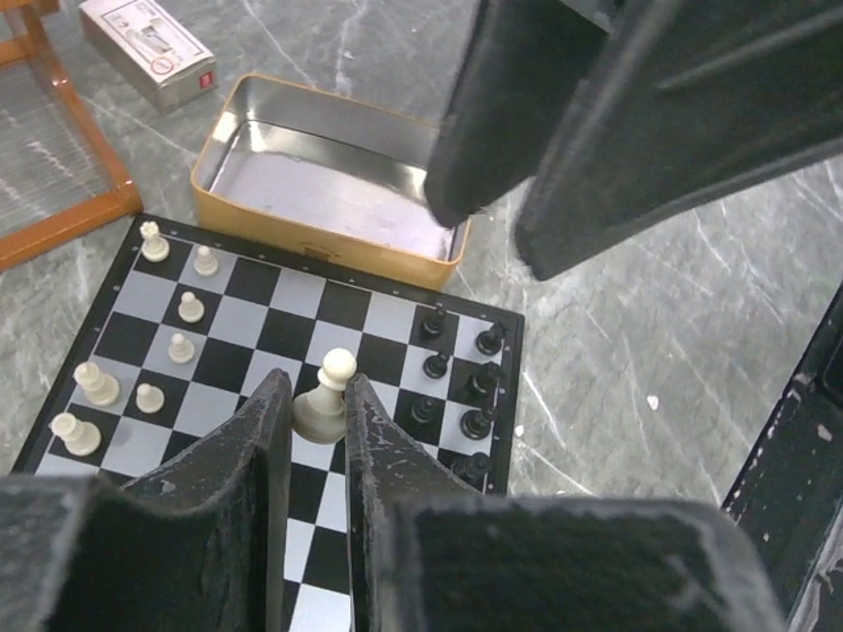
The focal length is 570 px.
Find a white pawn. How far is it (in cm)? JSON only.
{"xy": [329, 424], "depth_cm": 10.8}
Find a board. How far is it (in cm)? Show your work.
Position in the image: (295, 306)
Edges: (73, 343), (516, 386)
Size in pixels = sqrt((516 - 73)^2 + (386 - 343)^2) = 445 px
True size ≈ 28.8 cm
Distance from the camera = focal length * true size / size in pixels = 570 * 28.8 / 445 = 36.9 cm
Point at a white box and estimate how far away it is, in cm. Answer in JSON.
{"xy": [144, 42], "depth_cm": 44.3}
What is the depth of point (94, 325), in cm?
36.0
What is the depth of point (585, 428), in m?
0.390
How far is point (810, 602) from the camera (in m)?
0.356
